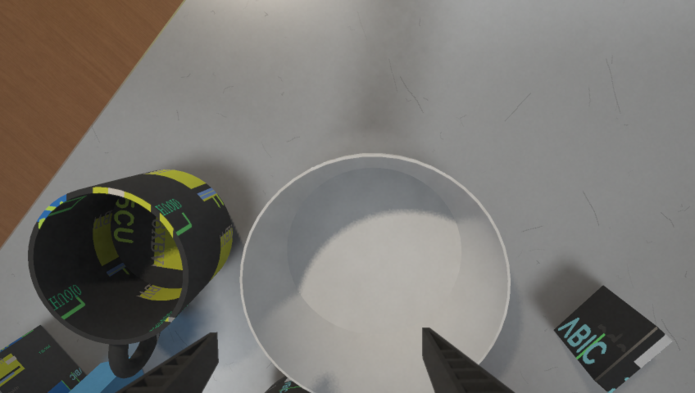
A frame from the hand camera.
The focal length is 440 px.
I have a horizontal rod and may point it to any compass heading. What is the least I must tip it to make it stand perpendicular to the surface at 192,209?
About 0 deg.
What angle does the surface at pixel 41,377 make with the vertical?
About 0 deg.
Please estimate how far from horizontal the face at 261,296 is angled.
About 80 deg.
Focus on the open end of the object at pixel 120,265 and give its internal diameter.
About 78 mm.
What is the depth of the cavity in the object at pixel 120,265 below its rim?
About 66 mm.
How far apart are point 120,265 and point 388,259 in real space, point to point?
About 176 mm.
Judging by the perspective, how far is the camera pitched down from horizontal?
About 78 deg.
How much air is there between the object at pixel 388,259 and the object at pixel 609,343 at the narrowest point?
About 61 mm.
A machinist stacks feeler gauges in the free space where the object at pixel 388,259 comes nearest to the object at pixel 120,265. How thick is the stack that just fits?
About 24 mm.
